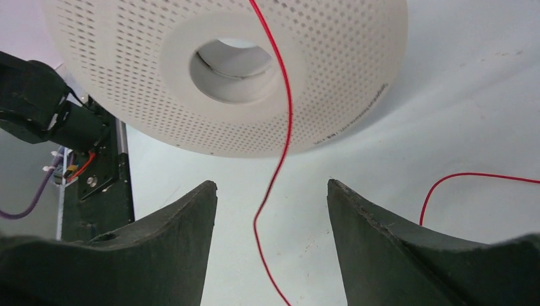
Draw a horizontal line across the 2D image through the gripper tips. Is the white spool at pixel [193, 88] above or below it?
Above
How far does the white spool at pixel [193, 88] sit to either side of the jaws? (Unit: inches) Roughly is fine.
Left: 2 inches
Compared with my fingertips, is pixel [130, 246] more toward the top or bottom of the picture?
Bottom
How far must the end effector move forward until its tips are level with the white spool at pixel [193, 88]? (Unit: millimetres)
About 62 millimetres
